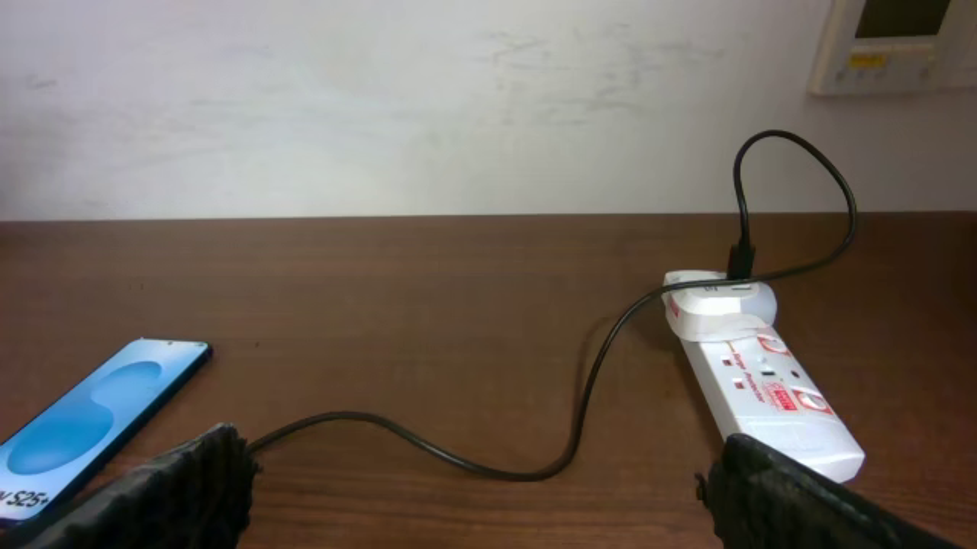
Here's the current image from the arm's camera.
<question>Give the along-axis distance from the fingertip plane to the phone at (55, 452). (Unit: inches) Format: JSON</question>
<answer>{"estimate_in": 6.1}</answer>
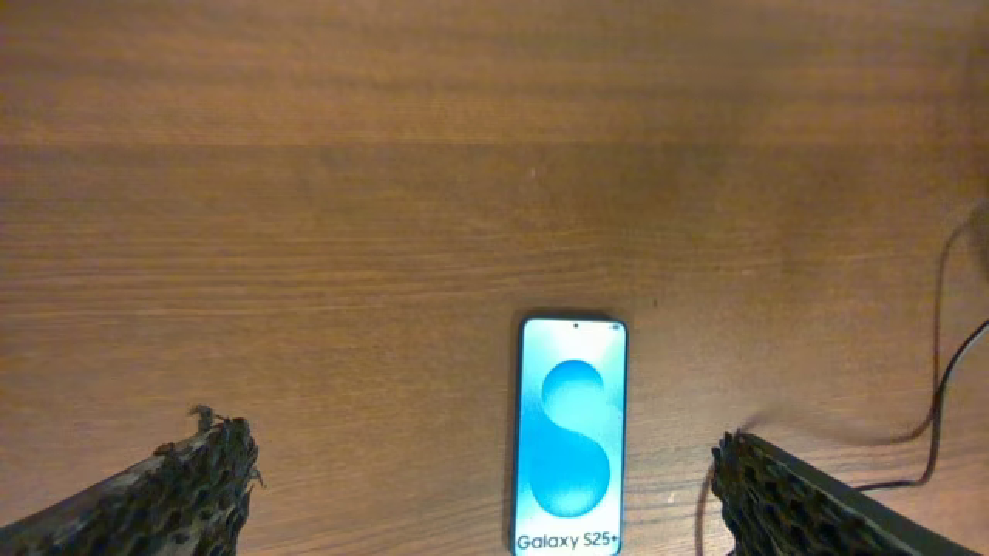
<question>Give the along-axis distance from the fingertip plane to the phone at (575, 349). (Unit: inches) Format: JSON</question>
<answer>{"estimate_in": 8.3}</answer>
